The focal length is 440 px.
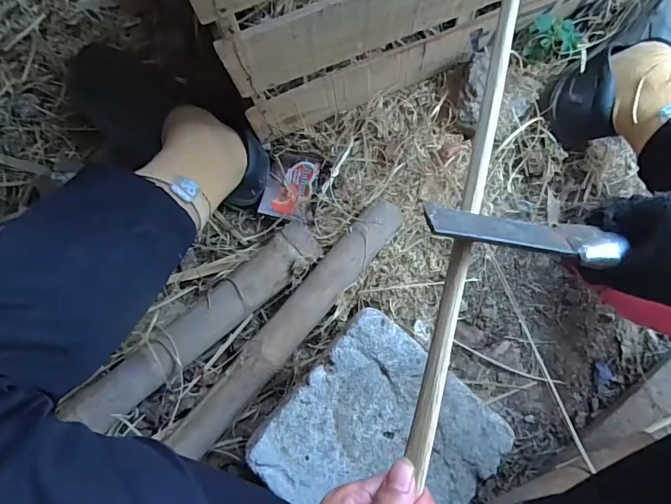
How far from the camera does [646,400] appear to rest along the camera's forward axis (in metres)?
0.496

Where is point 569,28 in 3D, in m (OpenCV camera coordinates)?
(0.279, -0.266, 0.526)

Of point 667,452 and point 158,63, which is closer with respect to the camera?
point 667,452

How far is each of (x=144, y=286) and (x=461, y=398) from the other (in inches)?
12.38

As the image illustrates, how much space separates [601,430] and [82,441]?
517 mm

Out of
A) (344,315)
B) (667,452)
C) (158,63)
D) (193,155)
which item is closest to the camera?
(667,452)

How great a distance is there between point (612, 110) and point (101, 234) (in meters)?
0.524

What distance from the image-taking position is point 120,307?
353mm

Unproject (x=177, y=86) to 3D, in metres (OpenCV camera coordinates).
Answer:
(-0.216, -0.226, 0.602)

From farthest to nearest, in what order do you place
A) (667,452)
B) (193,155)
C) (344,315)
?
(344,315) → (193,155) → (667,452)

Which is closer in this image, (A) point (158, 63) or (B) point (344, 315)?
(B) point (344, 315)

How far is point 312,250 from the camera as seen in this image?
523 millimetres

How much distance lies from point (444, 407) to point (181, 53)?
0.560 metres

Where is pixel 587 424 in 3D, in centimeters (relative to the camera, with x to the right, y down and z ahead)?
(29.3, 20.0, 51.2)

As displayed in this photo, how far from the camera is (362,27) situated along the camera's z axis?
1.366 ft

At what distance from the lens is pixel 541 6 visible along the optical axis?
50.6 centimetres

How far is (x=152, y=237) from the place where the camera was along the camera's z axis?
37.6cm

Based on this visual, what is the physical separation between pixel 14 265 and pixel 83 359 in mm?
81

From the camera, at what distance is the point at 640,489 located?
1.105ft

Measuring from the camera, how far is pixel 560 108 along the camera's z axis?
1.707 ft

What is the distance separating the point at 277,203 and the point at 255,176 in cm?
4.5

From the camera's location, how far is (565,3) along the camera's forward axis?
51.9 centimetres

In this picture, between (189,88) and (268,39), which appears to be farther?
(189,88)
